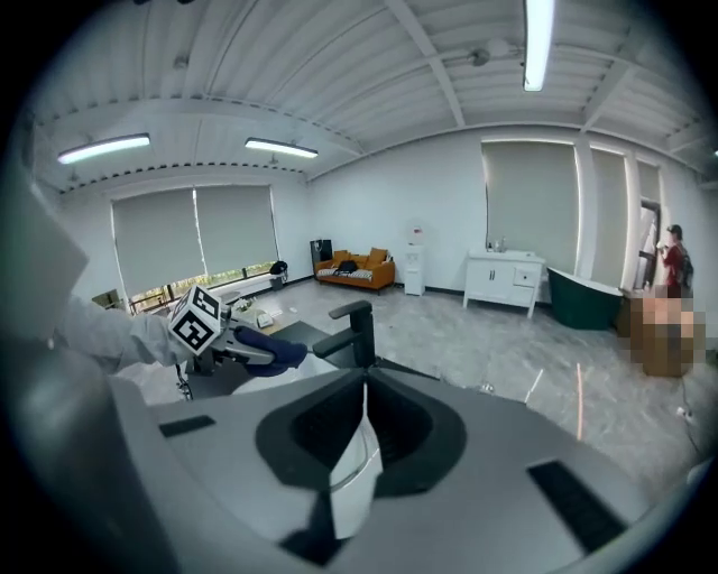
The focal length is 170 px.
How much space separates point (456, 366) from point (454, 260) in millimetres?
1840

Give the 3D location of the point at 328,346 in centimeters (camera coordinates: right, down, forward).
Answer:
(-8.2, 13.0, 34.1)

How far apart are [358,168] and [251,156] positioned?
2.104m

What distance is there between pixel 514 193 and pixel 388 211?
2.113m

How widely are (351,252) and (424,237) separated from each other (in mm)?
1680

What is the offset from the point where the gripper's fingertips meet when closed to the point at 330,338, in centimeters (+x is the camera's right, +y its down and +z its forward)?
(-7.6, 6.6, 26.1)

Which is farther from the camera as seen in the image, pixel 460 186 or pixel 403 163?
pixel 403 163

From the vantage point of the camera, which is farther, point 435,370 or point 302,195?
point 302,195

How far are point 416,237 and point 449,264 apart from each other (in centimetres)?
71.3

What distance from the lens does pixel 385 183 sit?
2876 millimetres

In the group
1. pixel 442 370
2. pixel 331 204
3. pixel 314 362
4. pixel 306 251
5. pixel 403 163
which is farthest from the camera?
pixel 306 251

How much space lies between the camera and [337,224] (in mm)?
3793

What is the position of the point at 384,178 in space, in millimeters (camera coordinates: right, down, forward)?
(316, -1997, 2860)

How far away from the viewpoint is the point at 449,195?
2.354 meters

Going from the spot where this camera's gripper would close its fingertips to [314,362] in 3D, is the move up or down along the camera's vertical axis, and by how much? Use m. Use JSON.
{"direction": "down", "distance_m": 0.193}

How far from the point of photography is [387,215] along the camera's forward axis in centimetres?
305.0

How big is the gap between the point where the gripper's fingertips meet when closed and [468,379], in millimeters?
1480

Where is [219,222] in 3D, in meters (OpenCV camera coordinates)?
(-3.008, -1.279, 2.682)

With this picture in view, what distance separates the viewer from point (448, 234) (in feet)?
8.358

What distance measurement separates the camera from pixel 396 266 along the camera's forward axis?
3250 mm

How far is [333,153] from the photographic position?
290.1cm

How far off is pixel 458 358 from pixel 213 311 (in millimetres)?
1698

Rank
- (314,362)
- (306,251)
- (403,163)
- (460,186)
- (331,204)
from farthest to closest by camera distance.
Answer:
(306,251)
(331,204)
(403,163)
(460,186)
(314,362)

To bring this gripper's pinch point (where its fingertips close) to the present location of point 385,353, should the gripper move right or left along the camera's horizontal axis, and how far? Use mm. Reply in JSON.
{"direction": "right", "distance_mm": 180}

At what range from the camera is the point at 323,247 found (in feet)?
13.025

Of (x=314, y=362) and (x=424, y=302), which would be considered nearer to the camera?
(x=314, y=362)

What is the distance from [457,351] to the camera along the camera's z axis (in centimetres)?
145.9
